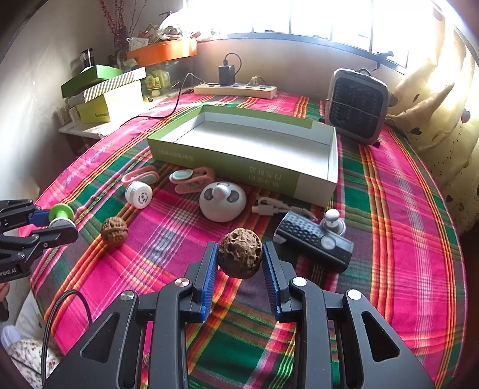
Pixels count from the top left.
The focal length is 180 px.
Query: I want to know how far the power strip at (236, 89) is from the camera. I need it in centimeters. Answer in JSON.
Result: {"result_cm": 46.8}
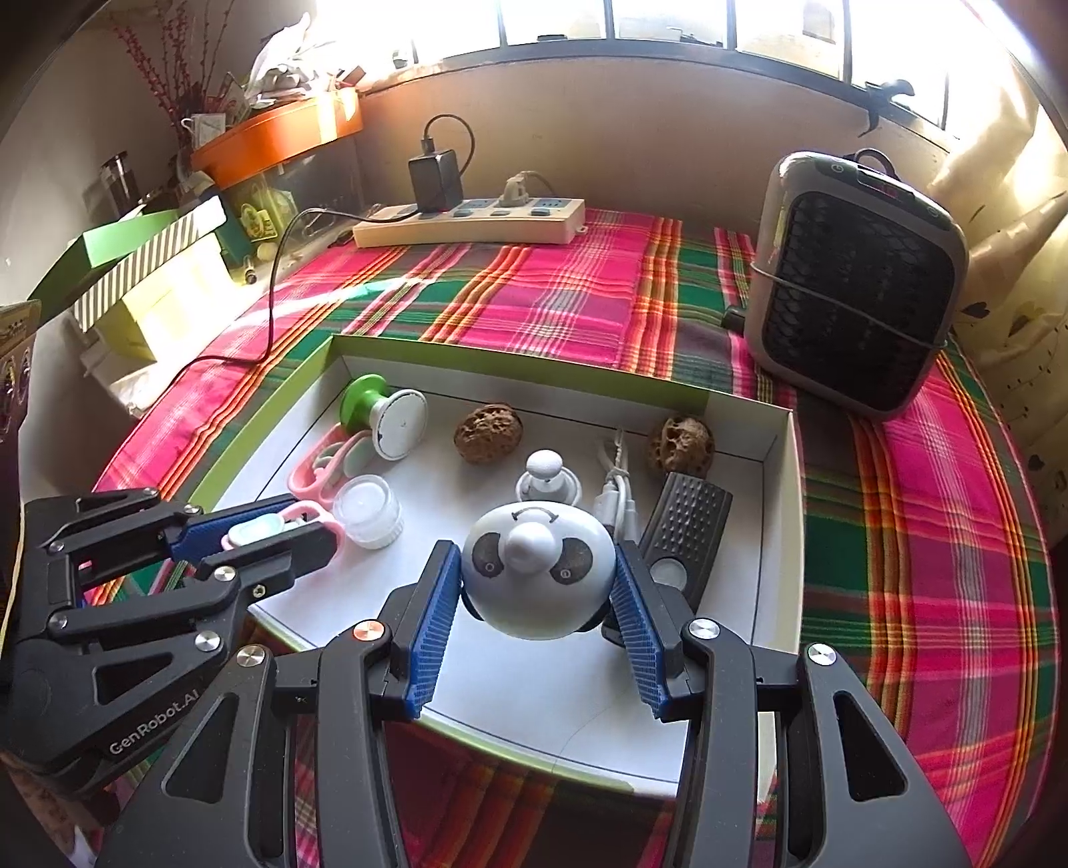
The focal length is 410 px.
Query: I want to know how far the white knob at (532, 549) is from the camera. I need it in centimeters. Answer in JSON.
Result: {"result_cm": 10.6}
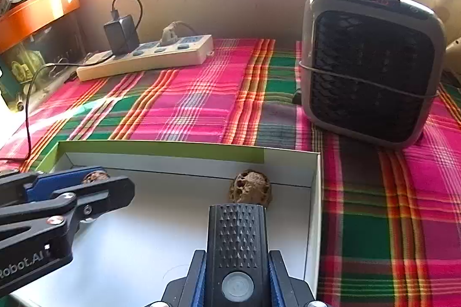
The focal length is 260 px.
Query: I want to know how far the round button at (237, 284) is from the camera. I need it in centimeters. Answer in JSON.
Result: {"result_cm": 10.2}
